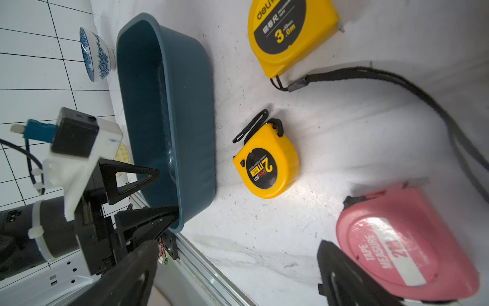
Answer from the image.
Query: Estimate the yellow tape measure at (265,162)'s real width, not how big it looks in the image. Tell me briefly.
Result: Approximately 58 mm.
